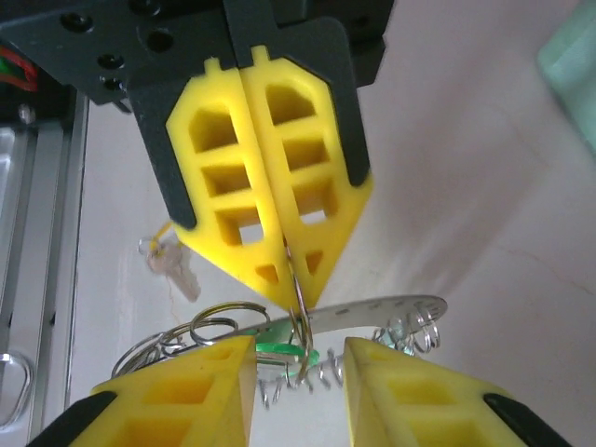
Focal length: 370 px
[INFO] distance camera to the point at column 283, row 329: 103mm
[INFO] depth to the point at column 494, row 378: 260mm
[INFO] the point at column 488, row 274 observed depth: 295mm
